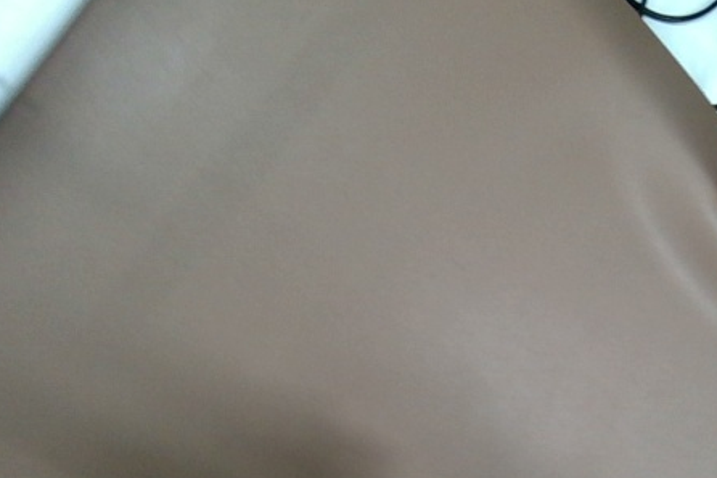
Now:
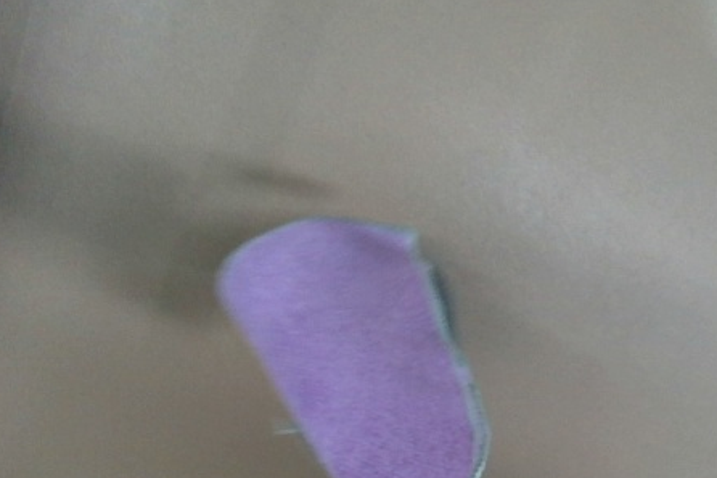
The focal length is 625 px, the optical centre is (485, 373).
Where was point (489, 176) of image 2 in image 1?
[424, 242]
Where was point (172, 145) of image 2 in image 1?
[173, 154]
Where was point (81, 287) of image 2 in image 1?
[58, 246]
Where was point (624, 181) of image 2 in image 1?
[537, 274]
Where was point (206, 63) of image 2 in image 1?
[218, 103]
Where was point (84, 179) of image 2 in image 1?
[93, 162]
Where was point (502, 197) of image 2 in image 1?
[432, 261]
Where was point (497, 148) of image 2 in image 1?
[435, 222]
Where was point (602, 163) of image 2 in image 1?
[519, 255]
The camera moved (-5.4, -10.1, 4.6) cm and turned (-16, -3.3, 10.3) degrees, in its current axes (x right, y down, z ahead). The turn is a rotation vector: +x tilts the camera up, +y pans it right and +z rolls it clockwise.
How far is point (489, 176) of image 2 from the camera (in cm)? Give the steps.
Match in image 1: (424, 242)
Lens distortion: small
Without the rotation = (424, 242) rotated by (16, 3.3, -10.3) degrees = (414, 57)
Disparity in y = 57 - 176 = -119 px
Pixels from centre = 57 - 373 = -316 px
Depth = (focal length × move down - pixels from centre × move ahead) / disparity = (625 × (-10.1) - (-316) × 4.6) / (-119) = (-6312.5 - (-1453.6)) / (-119) = -4858.9 / (-119) = 40.8 cm
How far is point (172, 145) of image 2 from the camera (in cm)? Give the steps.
Match in image 1: (173, 154)
Lens distortion: small
Without the rotation = (173, 154) rotated by (16, 3.3, -10.3) degrees = (124, 10)
Disparity in y = 10 - 145 = -135 px
Pixels from centre = 10 - 373 = -363 px
Depth = (focal length × move down - pixels from centre × move ahead) / disparity = (625 × (-10.1) - (-363) × 4.6) / (-135) = (-6312.5 - (-1669.8)) / (-135) = -4642.7 / (-135) = 34.4 cm
